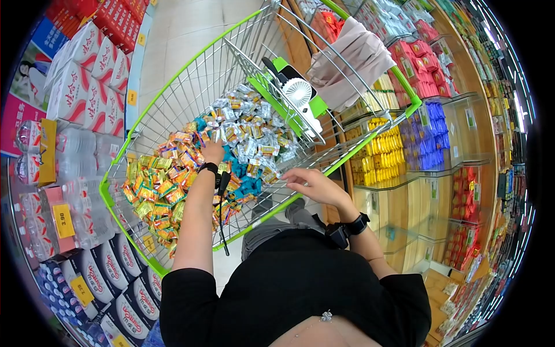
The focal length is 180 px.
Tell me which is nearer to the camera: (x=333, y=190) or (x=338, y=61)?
(x=333, y=190)

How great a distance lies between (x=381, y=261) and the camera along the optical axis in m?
0.285

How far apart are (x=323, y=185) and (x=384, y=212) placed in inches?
28.46

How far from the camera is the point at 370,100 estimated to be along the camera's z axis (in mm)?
589

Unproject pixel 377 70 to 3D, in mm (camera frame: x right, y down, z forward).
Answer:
(333, -290, 411)

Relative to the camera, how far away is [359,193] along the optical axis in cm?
76.7

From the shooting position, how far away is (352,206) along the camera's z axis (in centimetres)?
32.3

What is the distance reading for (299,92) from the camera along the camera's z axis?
17.45 inches

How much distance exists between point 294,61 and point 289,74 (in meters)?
0.763

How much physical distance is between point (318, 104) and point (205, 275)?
0.587 metres

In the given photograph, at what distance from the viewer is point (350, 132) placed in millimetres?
728

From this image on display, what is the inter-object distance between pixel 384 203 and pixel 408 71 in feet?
2.210

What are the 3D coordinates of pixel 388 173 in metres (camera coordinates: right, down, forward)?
(0.560, 0.039, 0.692)

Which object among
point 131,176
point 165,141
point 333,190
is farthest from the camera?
point 165,141

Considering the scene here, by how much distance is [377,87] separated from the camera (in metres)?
0.632

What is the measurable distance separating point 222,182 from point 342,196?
0.316m

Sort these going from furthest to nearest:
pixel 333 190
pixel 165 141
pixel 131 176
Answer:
1. pixel 165 141
2. pixel 131 176
3. pixel 333 190

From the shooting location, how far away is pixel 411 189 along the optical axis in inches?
24.49

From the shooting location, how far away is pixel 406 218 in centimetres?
65.6

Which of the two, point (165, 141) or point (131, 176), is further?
point (165, 141)

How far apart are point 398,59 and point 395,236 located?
2.871 ft

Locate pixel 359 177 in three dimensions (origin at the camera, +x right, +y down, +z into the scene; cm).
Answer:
(40.3, 5.5, 71.2)
